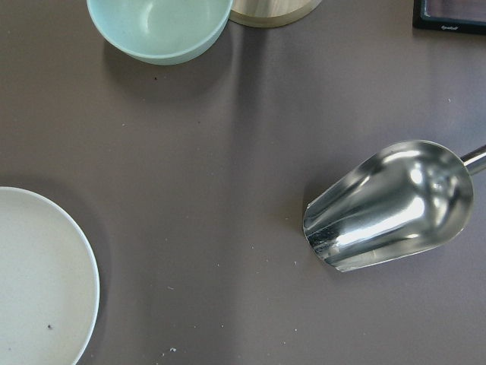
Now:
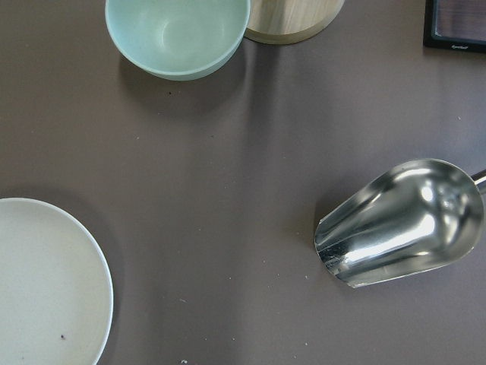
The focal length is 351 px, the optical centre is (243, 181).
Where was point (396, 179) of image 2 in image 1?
[384, 162]
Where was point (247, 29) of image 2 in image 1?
[233, 11]
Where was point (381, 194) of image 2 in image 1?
[370, 177]
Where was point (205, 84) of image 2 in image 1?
[191, 69]
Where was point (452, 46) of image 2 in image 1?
[442, 27]
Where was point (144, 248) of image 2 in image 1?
[131, 236]
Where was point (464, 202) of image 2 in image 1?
[453, 184]
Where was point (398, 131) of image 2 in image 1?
[387, 114]
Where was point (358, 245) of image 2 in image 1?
[347, 230]
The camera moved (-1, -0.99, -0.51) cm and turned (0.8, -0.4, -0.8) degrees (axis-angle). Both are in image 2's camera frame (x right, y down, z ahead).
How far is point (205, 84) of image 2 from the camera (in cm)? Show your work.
In image 1: (191, 69)
Lens distortion: small
With the camera's turn undone = (191, 69) rotated by (-0.8, 0.4, 0.8) degrees = (195, 74)
Disparity in x = 195 - 205 = -10 px
Pixels from centre = 195 - 243 = -48 px
Depth = (focal length · move right - pixels from centre · move ahead) / disparity = (351 · (-1) - (-48) · (-0.51)) / (-10) = (-351 - 24.48) / (-10) = -375.48 / (-10) = 37.5 cm
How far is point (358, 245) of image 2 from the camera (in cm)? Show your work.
In image 1: (347, 230)
Lens distortion: small
With the camera's turn undone = (347, 230) rotated by (-0.8, 0.4, 0.8) degrees = (349, 237)
Disparity in x = 349 - 358 = -9 px, too small to triangulate
Estimated depth ≈ 33.4 cm
